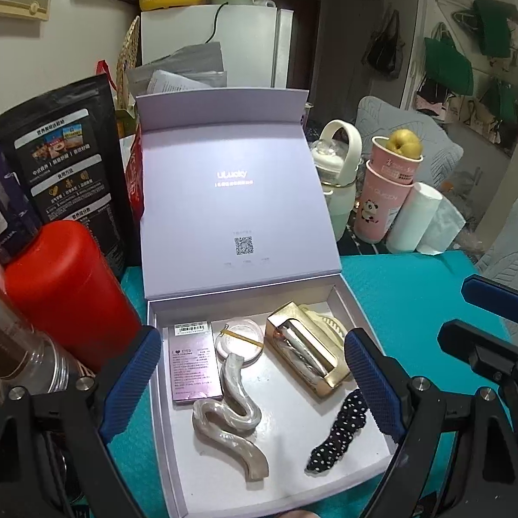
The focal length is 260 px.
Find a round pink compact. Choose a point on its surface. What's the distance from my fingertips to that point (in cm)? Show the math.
Where the fingertips would meet: pixel (249, 325), depth ≈ 13.1 cm
Round pink compact: pixel (241, 342), depth ≈ 27.7 cm
Ahead = object depth − fingertip depth = 27.7 − 13.1 = 14.6 cm
Right of the fingertips ≈ -0.9 cm
Down from the fingertips ≈ 5.9 cm
Total distance = √(ahead² + right² + down²) = √(14.6² + (-0.9)² + 5.9²) = 15.8 cm
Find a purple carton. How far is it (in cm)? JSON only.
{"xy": [193, 361], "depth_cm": 25.4}
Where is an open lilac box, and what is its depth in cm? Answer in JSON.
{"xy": [238, 474], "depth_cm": 18.5}
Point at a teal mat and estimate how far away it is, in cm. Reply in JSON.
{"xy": [402, 284], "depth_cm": 35.7}
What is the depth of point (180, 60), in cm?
38.1
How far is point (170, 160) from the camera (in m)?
0.298
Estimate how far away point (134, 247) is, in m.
0.334
